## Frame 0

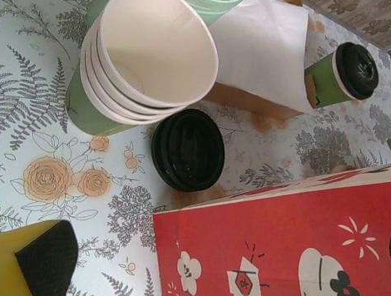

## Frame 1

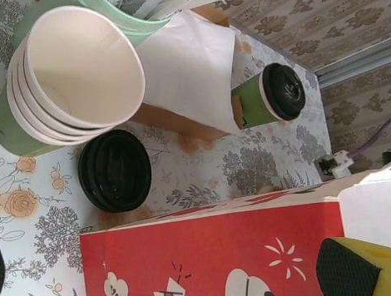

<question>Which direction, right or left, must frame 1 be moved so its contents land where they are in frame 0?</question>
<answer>right</answer>
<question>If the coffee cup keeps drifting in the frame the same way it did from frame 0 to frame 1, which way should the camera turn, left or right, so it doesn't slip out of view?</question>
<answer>left</answer>
